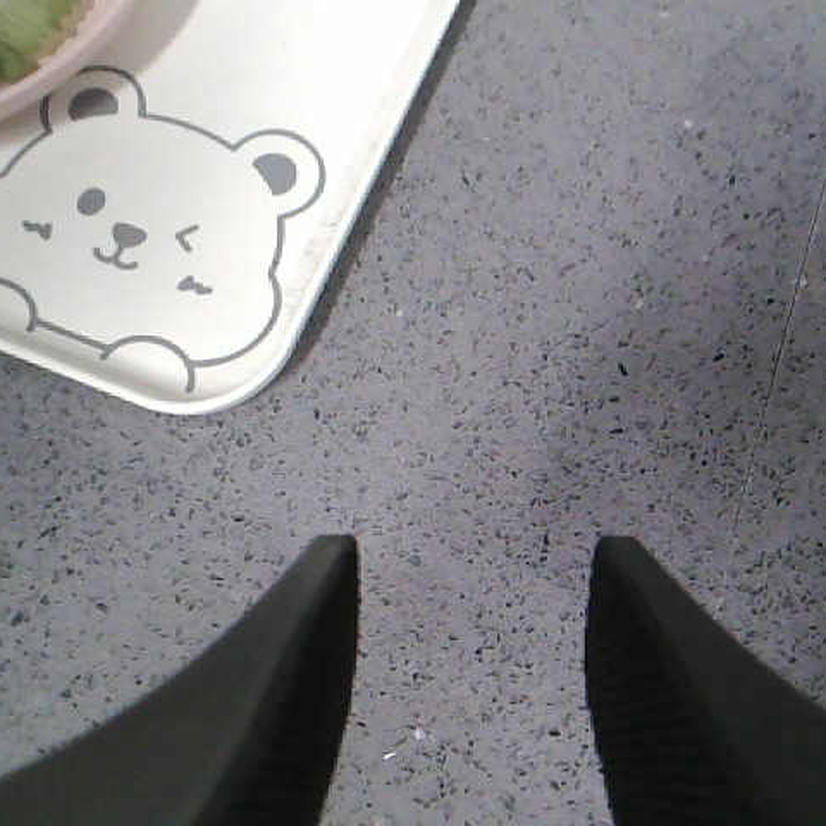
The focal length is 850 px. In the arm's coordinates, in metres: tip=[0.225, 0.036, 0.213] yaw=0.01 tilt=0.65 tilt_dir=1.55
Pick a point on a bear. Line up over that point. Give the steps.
Bear: at (131, 224)
Going straight down, the gripper lands at: (458, 610)
Gap right in the picture ≈ -0.113 m
Gap up in the picture ≈ 0.126 m
Picture right, in the arm's axes = (cos(yaw), sin(yaw)) = (cos(0.01), sin(0.01)) = (1.000, 0.010)
Picture up, in the arm's axes = (-sin(yaw), cos(yaw)) = (-0.010, 1.000)
Move = gap right × picture right + gap up × picture up = -0.113 × (1.000, 0.010) + 0.126 × (-0.010, 1.000) = (-0.114, 0.125) m
New position = tip + move = (0.225, 0.036) + (-0.114, 0.125) = (0.111, 0.161) m
Length of the move = √((-0.114)² + 0.125²) = 0.169 m
Already lined up (within 0.02 m)? 0.169 ≥ 0.02, so no
